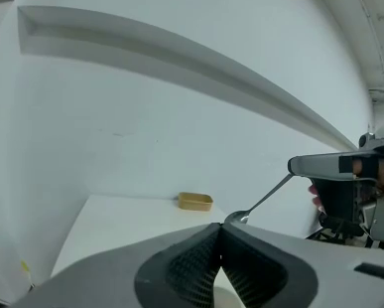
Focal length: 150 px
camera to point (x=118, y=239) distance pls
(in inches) 16.2 in or so.
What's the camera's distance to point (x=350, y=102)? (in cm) 131.6 cm from the camera.
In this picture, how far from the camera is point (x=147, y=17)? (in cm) Close to 47.1 cm.
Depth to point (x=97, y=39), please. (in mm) 554 mm or so.
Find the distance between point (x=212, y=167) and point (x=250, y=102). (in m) The distance is about 0.488 m.
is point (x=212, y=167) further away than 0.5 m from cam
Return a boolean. True
